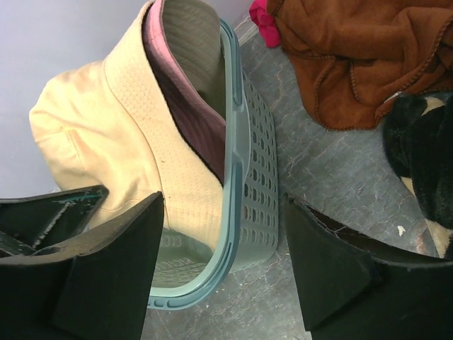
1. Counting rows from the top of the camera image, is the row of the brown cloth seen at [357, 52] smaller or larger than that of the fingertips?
Smaller.
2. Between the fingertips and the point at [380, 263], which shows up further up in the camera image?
The fingertips.
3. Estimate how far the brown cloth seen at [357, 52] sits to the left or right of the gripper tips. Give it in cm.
16.0 cm to the right.
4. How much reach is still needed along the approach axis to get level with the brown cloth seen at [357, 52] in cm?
23.5 cm.
